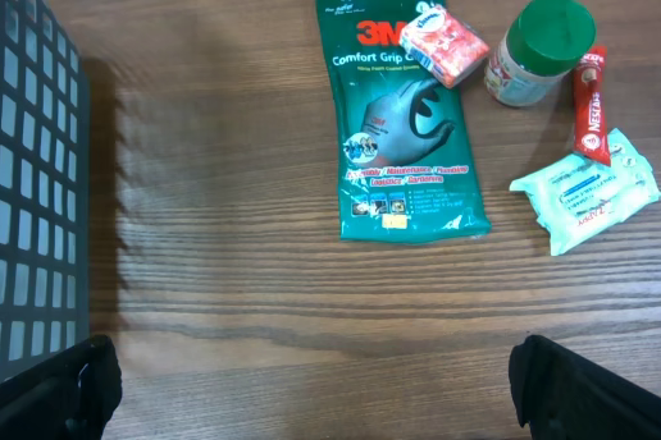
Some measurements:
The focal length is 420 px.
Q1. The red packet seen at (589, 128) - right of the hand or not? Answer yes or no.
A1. Yes.

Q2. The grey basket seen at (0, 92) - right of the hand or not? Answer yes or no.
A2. No.

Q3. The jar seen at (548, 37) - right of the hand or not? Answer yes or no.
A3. Yes.

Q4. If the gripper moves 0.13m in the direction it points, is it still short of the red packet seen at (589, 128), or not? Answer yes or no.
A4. Yes.

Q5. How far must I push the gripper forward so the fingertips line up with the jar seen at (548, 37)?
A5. Roughly 12.0in.

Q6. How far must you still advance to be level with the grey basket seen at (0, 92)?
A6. It's 7.8in.

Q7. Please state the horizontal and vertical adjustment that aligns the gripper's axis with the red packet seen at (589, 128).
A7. It's 9.7in to the right and 1.0in down in the gripper's frame.

